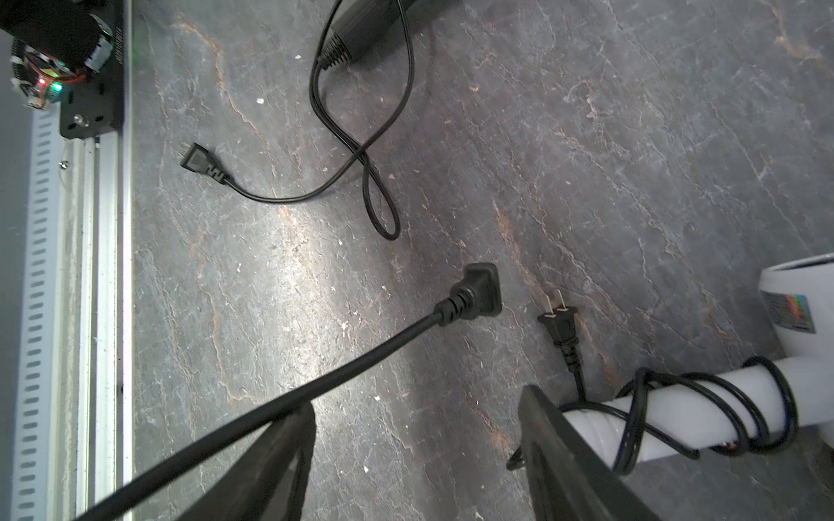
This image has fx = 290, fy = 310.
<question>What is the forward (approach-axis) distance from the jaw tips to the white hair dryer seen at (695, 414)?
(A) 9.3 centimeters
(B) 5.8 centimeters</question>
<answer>(B) 5.8 centimeters</answer>
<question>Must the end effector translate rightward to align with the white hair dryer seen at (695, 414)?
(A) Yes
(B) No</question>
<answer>(A) Yes</answer>
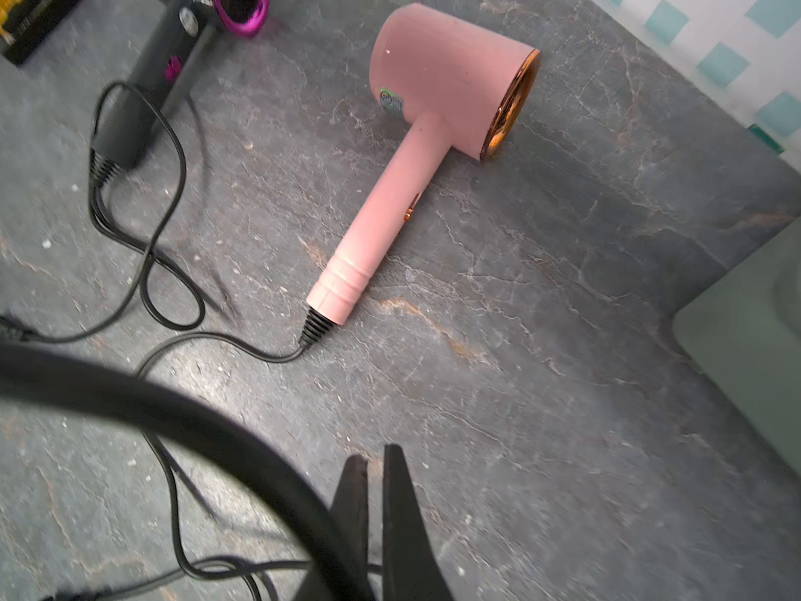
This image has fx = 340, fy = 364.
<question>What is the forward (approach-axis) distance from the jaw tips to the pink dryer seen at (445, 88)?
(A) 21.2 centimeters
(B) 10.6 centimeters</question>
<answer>(A) 21.2 centimeters</answer>
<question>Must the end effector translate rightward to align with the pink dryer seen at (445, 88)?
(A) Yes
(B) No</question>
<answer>(A) Yes</answer>
